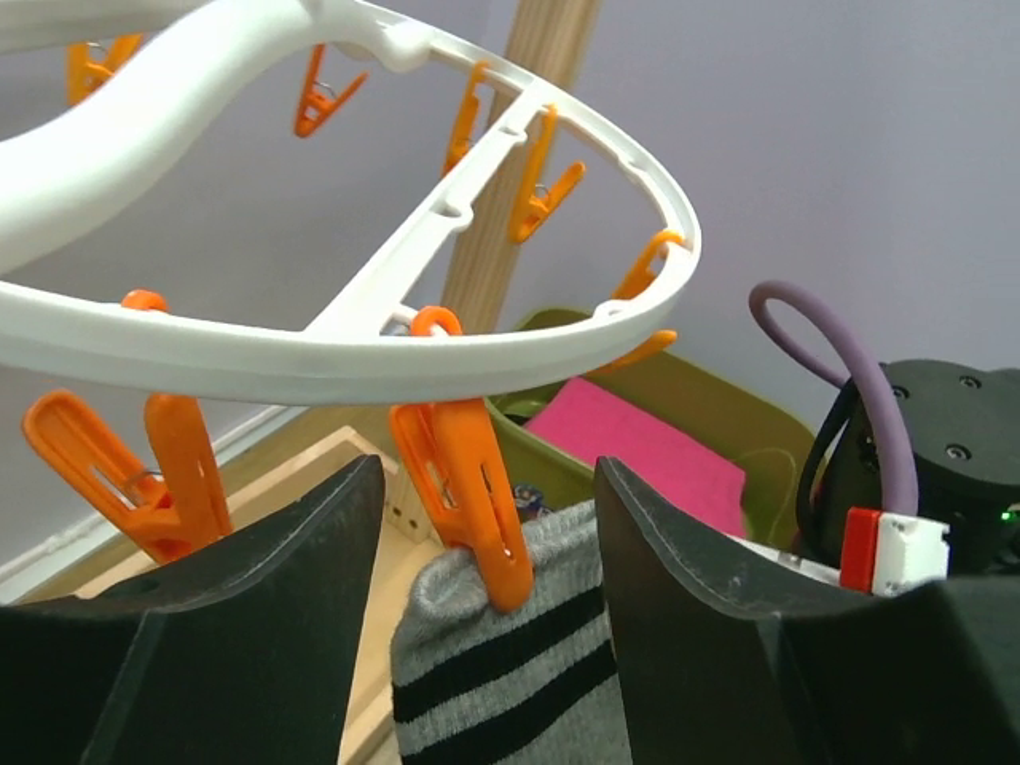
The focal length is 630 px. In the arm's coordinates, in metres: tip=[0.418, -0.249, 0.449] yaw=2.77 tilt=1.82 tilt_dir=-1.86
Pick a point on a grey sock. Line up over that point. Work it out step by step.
Grey sock: pixel (510, 670)
Spot straight below the gripper: (460, 547)
Gap right in the picture ≈ 0.021 m
Gap up in the picture ≈ -0.016 m
Picture right, in the arm's axes = (cos(yaw), sin(yaw)) = (cos(2.77), sin(2.77)) = (-0.932, 0.363)
Picture up, in the arm's axes = (-sin(yaw), cos(yaw)) = (-0.363, -0.932)
Move = gap right × picture right + gap up × picture up = 0.021 × (-0.932, 0.363) + (-0.016) × (-0.363, -0.932) = (-0.014, 0.023) m
Goal = tip + move = (0.418, -0.249) + (-0.014, 0.023) = (0.404, -0.226) m
Distance to move = √((-0.014)² + 0.023²) = 0.027 m
Already lined up (within 0.02 m)? 0.027 ≥ 0.02, so no
